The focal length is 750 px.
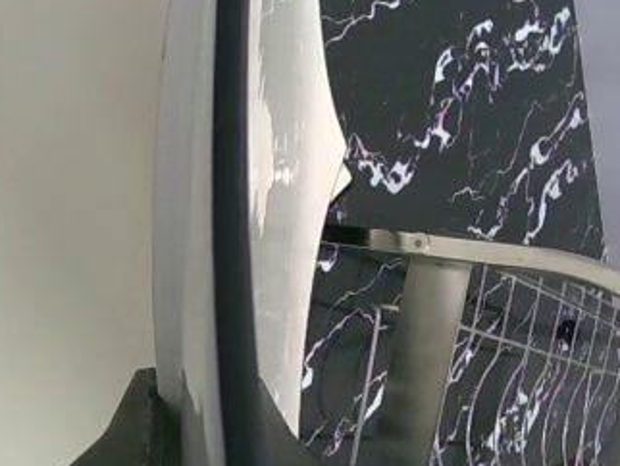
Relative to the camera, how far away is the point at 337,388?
1.301ft

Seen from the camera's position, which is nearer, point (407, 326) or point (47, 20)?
point (47, 20)

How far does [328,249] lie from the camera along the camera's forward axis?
0.38 meters

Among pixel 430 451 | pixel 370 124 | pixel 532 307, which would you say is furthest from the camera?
pixel 532 307

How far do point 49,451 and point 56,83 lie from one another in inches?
5.07

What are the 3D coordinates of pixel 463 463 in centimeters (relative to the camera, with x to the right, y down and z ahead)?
(10.6, 16.0, 52.4)

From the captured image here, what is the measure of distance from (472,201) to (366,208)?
0.12 m

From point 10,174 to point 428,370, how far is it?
0.19m

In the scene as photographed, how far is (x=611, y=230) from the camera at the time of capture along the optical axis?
0.70m

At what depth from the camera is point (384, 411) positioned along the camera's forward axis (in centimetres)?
33.7

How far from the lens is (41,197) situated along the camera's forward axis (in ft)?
0.81

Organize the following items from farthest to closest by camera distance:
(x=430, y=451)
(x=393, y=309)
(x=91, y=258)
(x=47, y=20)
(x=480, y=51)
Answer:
(x=480, y=51) > (x=393, y=309) > (x=430, y=451) > (x=91, y=258) > (x=47, y=20)

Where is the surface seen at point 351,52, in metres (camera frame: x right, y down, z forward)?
(0.019, -0.087, 0.380)

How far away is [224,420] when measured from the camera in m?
0.09

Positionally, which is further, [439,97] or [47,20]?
[439,97]

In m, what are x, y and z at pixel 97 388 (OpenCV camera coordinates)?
(-0.080, 0.058, 0.271)

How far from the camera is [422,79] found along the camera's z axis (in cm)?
43.5

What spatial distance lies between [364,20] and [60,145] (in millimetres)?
191

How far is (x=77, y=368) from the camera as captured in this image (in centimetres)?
26.4

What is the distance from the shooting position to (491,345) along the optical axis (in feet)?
1.77

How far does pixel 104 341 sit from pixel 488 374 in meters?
0.34

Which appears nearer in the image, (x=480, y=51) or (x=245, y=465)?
(x=245, y=465)

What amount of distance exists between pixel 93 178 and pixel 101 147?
0.01 m
